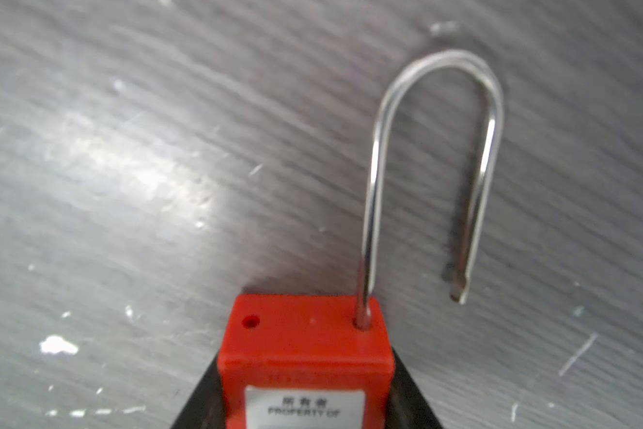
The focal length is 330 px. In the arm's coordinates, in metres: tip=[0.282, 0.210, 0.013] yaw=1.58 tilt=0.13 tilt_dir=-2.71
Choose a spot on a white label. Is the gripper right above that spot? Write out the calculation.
White label: pixel (304, 424)
Where the gripper would land: (303, 360)
Error right in the picture ≈ 0.002 m
Error up in the picture ≈ 0.002 m
Picture right, in the arm's axes = (cos(yaw), sin(yaw)) = (cos(1.58), sin(1.58)) = (-0.009, 1.000)
Picture up, in the arm's axes = (-sin(yaw), cos(yaw)) = (-1.000, -0.009)
Move = error right × picture right + error up × picture up = 0.002 × (-0.009, 1.000) + 0.002 × (-1.000, -0.009) = (-0.002, 0.002) m
Goal = tip + move = (0.282, 0.210) + (-0.002, 0.002) = (0.280, 0.212) m
Distance to move = √((-0.002)² + 0.002²) = 0.003 m
Lined up (within 0.02 m)? 0.003 < 0.02, so yes
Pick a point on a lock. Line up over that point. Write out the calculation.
Lock: pixel (304, 364)
Where the gripper would land: (303, 360)
Error right in the picture ≈ 0.002 m
Error up in the picture ≈ 0.018 m
Picture right, in the arm's axes = (cos(yaw), sin(yaw)) = (cos(1.58), sin(1.58)) = (-0.009, 1.000)
Picture up, in the arm's axes = (-sin(yaw), cos(yaw)) = (-1.000, -0.009)
Move = error right × picture right + error up × picture up = 0.002 × (-0.009, 1.000) + 0.018 × (-1.000, -0.009) = (-0.018, 0.002) m
Goal = tip + move = (0.282, 0.210) + (-0.018, 0.002) = (0.264, 0.212) m
Distance to move = √((-0.018)² + 0.002²) = 0.018 m
Already lined up (within 0.02 m)? 0.018 < 0.02, so yes
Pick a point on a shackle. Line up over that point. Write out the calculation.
Shackle: pixel (456, 59)
Where the gripper would land: (303, 360)
Error right in the picture ≈ 0.032 m
Error up in the picture ≈ 0.078 m
Picture right, in the arm's axes = (cos(yaw), sin(yaw)) = (cos(1.58), sin(1.58)) = (-0.009, 1.000)
Picture up, in the arm's axes = (-sin(yaw), cos(yaw)) = (-1.000, -0.009)
Move = error right × picture right + error up × picture up = 0.032 × (-0.009, 1.000) + 0.078 × (-1.000, -0.009) = (-0.078, 0.031) m
Goal = tip + move = (0.282, 0.210) + (-0.078, 0.031) = (0.204, 0.241) m
Distance to move = √((-0.078)² + 0.031²) = 0.084 m
Already lined up (within 0.02 m)? 0.084 ≥ 0.02, so no
